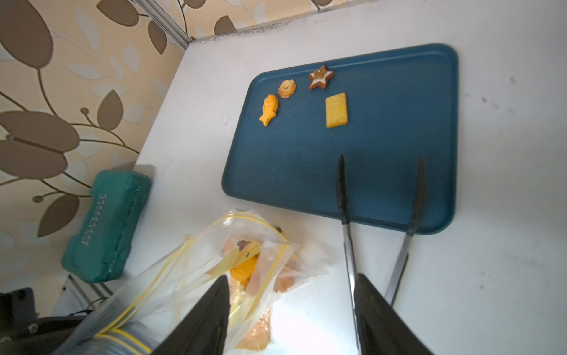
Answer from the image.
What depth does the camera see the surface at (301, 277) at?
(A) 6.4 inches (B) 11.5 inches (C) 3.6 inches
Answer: (B) 11.5 inches
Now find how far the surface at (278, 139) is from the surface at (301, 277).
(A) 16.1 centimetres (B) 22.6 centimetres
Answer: (B) 22.6 centimetres
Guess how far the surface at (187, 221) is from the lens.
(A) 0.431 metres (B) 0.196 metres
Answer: (A) 0.431 metres
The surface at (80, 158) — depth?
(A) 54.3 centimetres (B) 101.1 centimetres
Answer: (A) 54.3 centimetres
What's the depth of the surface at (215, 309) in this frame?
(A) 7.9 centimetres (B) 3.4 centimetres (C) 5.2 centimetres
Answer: (A) 7.9 centimetres
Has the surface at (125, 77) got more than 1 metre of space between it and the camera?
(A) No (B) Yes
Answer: (A) No
